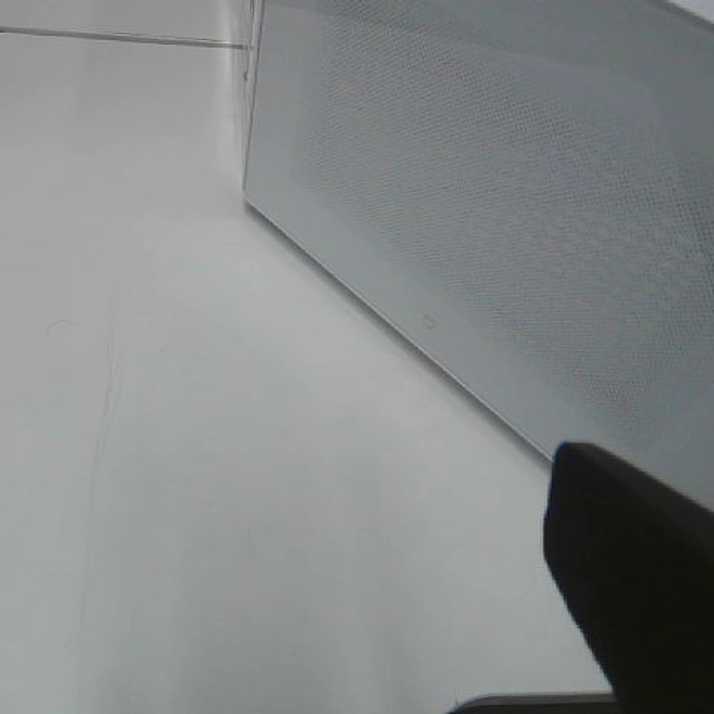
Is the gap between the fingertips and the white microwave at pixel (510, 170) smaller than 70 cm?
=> Yes.
